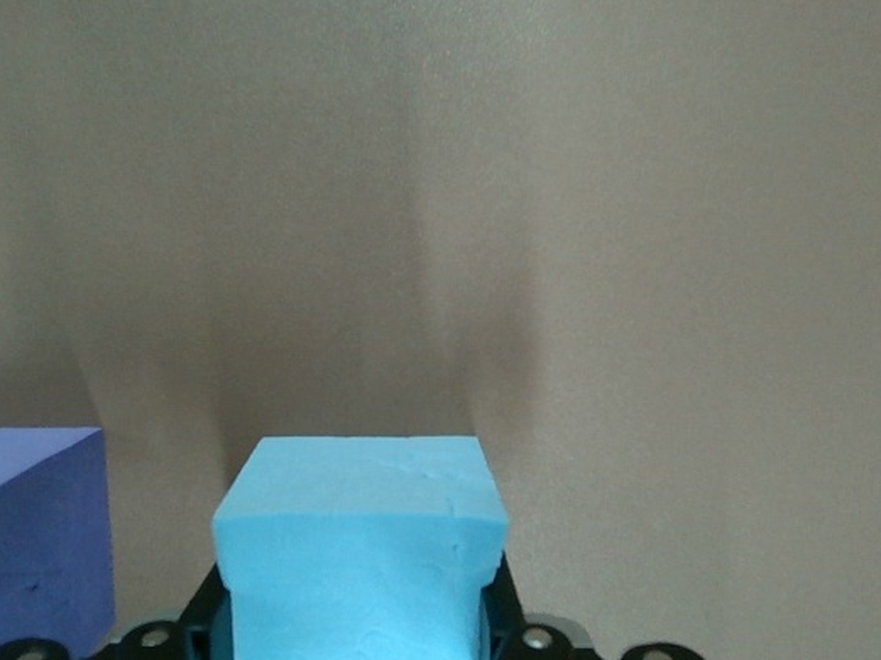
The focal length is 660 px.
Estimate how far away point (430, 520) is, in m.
0.14
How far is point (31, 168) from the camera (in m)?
0.18
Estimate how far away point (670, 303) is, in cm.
18.4
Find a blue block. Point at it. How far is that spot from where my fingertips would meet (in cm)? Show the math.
Where the fingertips would meet: pixel (363, 603), depth ≈ 16.4 cm
Blue block: pixel (359, 547), depth ≈ 13.7 cm
Forward = object depth − fingertip depth = 13.7 − 16.4 = -2.7 cm
Right of the fingertips ≈ 0.1 cm
Down from the fingertips ≈ -2.2 cm
Total distance = √(forward² + right² + down²) = √((-2.7)² + 0.1² + (-2.2)²) = 3.5 cm
